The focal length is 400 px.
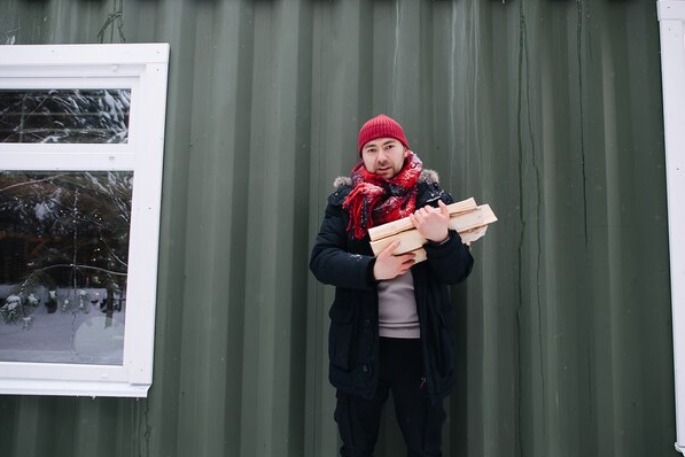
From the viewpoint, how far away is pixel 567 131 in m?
2.19

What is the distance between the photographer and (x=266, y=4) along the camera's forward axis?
2.30m

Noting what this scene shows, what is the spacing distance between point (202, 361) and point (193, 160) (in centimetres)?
111

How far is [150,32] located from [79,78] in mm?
495

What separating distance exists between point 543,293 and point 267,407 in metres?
1.59

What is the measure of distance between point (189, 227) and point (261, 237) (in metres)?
0.41

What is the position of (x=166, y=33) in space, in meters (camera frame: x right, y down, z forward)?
(-1.02, -1.13, 2.30)

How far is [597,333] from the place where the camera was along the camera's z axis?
209 centimetres

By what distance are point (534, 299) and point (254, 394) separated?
5.20ft

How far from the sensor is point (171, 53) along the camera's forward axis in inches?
90.0

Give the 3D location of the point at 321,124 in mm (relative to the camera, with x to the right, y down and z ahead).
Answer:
(-117, -591, 2246)

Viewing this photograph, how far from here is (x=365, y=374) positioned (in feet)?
5.19

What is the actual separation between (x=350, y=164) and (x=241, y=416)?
1.48m

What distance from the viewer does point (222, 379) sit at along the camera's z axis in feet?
7.04

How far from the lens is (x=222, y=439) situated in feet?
6.97

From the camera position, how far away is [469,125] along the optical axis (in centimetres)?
219

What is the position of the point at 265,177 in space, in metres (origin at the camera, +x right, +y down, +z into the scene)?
(-0.43, -0.29, 2.23)

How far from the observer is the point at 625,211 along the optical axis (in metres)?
2.14
